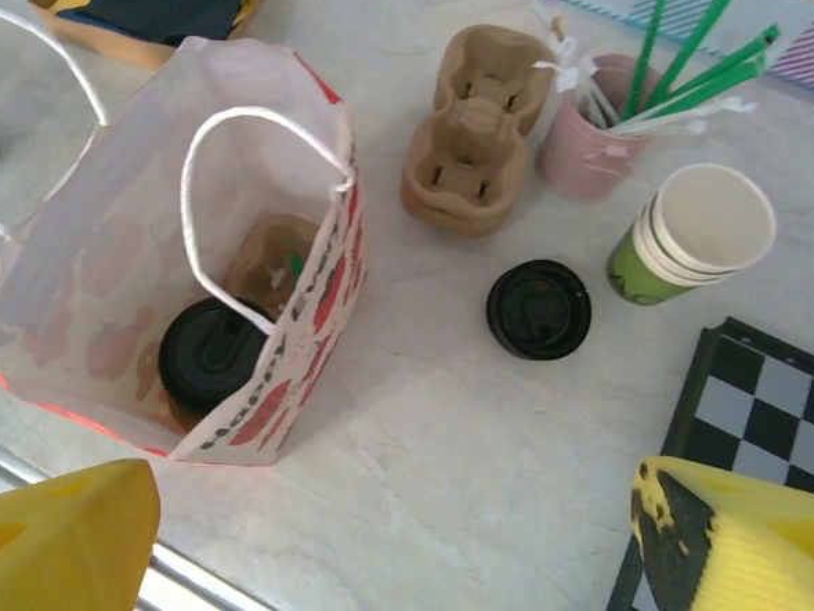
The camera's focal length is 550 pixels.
Question: Facing the camera, which way do I nudge the takeout coffee so it gets nearer the loose black lid, my right or left?
Answer: left

Question: From the camera's view, to catch the takeout coffee before it topples sideways into the loose black lid, put the support on its right or left side?
Answer: right

